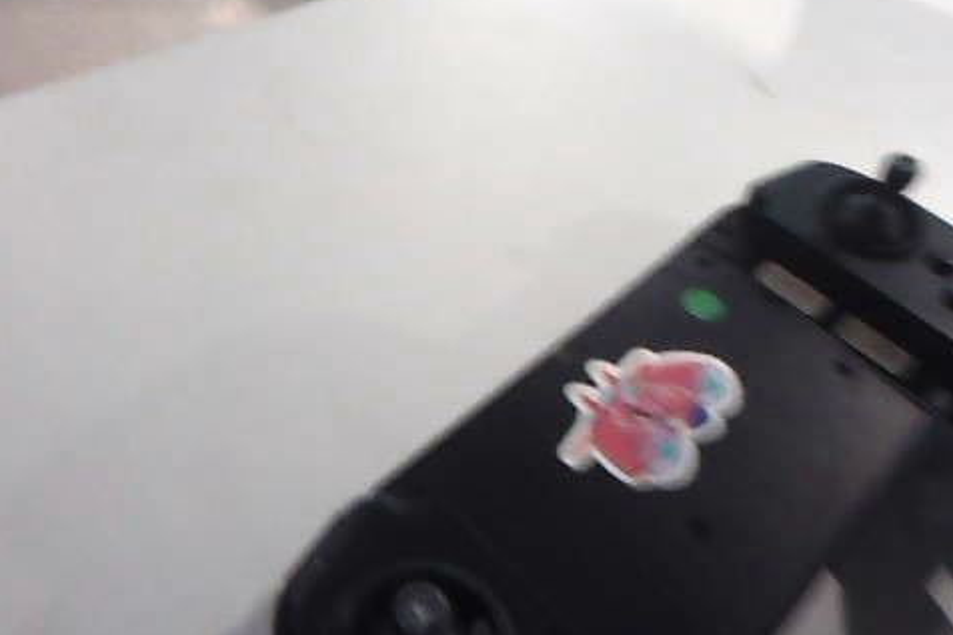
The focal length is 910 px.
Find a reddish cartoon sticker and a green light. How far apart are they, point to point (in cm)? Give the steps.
Reddish cartoon sticker: pixel (655, 405), depth: about 22.4 cm
Green light: pixel (699, 301), depth: about 24.8 cm
Gap across the image: about 3.0 cm
Depth gap = 24.8 - 22.4 = 2.4 cm
Distance = sqrt(gap across the image^2 + depth gap^2) = sqrt(3.0^2 + 2.4^2) = 3.8 cm
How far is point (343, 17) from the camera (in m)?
0.319
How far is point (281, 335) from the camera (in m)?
0.240
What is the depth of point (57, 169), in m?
0.252
